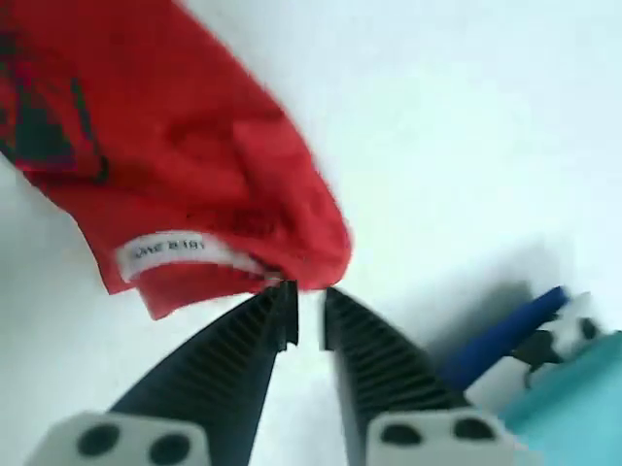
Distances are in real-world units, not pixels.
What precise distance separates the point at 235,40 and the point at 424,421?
0.644 ft

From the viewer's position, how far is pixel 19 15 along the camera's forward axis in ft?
0.653

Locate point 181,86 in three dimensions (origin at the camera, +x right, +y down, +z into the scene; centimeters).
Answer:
(-6.0, -6.8, 21.5)

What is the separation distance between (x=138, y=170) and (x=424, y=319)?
174mm

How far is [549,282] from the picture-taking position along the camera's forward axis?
0.861ft

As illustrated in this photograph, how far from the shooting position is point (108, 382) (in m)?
0.233

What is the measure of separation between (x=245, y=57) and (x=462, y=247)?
15.6 cm

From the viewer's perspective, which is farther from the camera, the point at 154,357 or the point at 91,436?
the point at 154,357

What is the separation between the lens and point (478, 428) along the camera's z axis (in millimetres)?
76

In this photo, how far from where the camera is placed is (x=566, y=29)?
0.799 feet

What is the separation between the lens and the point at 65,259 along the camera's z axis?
0.220 metres

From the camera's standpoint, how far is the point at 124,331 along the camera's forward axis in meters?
0.230

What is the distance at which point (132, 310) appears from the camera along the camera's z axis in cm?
22.9

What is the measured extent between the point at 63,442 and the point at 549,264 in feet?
0.865

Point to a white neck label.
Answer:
(165, 250)

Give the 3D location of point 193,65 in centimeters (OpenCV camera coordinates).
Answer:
(-5.4, -7.8, 21.5)

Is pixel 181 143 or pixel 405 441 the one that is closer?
pixel 405 441
